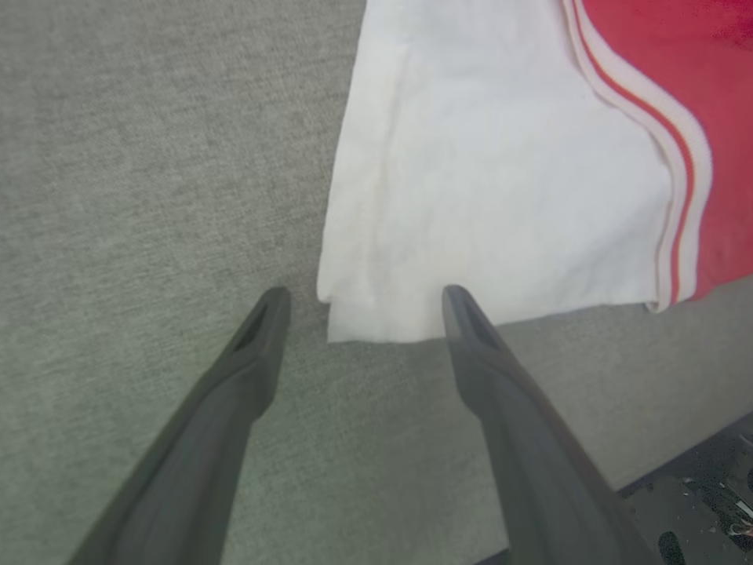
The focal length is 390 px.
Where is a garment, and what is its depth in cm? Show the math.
Pixel: (503, 185)
Edges: (333, 170), (668, 170)
Span in pixels = 668 - 333 = 335 px
Actual span ≈ 10.9 cm
Depth = focal length · actual span / span in pixels = 390 · 10.9 / 335 = 12.7 cm
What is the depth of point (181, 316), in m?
0.109
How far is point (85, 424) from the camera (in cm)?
10.3
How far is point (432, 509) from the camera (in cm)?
12.6
